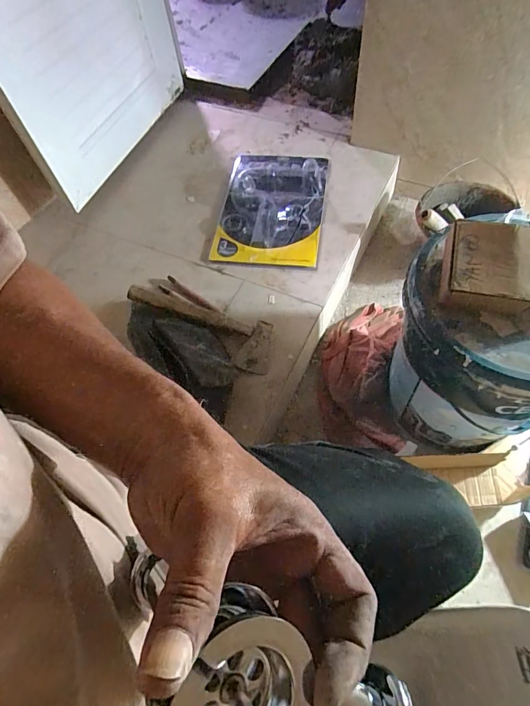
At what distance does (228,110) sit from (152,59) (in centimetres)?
26.3

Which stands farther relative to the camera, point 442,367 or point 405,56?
point 405,56

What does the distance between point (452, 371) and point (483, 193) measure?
0.684 metres

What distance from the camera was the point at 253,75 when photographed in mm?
1253

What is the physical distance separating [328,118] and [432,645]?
1.310 m

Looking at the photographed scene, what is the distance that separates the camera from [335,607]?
0.198 metres

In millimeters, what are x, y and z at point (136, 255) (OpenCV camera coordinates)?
(-327, -252, 1034)

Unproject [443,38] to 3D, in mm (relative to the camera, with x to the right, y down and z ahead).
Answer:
(408, -717, 867)

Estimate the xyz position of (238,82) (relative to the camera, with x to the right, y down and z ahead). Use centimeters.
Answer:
(-8.7, -90.3, 130.7)

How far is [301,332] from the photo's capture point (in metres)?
0.853

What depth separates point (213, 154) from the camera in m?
1.193

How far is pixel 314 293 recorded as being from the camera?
0.900m

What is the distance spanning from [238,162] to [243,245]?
33.7 cm

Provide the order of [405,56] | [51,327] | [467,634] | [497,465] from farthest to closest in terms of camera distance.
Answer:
1. [405,56]
2. [497,465]
3. [467,634]
4. [51,327]

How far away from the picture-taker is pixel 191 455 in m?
0.205

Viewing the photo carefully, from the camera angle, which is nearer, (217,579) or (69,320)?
(217,579)

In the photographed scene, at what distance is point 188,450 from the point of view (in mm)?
209

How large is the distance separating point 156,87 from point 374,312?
3.238 feet

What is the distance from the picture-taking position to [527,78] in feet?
2.820

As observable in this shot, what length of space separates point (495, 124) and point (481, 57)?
0.167 meters

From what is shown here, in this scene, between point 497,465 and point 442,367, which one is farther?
point 497,465

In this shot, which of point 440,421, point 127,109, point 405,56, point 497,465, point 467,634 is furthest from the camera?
point 127,109

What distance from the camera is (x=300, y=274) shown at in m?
0.933
